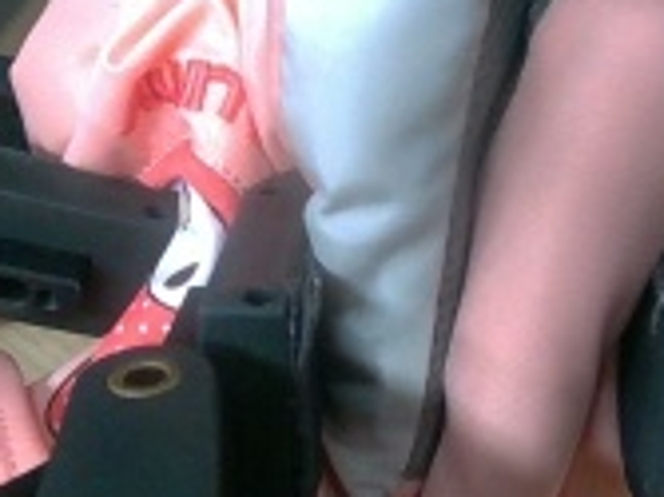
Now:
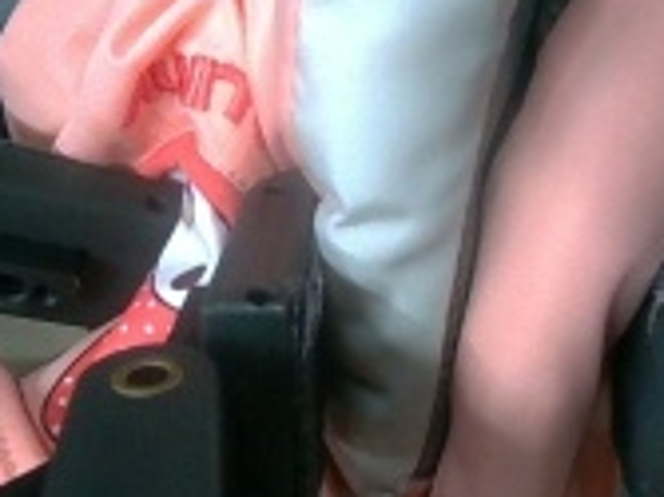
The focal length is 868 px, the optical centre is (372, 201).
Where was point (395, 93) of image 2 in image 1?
moved
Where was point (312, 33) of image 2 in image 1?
moved
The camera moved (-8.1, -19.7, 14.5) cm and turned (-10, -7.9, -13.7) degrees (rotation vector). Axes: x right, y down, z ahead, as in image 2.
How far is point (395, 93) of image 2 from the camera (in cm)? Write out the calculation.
Same point in image 1: it moved, so can't triangulate
Depth ≈ 7.0 cm
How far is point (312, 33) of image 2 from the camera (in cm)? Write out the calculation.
Same point in image 1: it moved, so can't triangulate
Depth ≈ 7.1 cm
